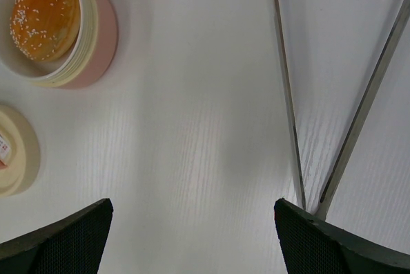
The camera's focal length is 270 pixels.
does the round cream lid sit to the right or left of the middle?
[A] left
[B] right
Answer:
[A] left
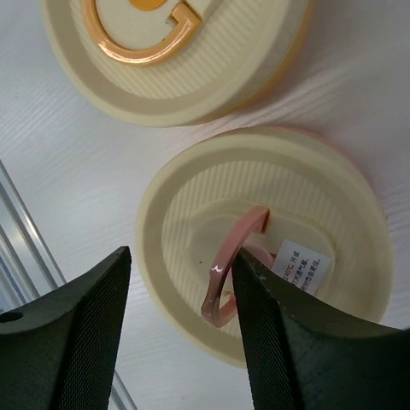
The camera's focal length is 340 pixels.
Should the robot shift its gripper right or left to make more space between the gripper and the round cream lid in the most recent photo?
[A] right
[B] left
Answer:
[B] left
